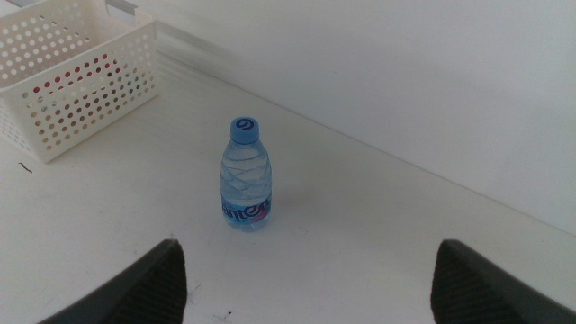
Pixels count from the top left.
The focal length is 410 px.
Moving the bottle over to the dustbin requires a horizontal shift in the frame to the left.
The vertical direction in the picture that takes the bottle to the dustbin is up.
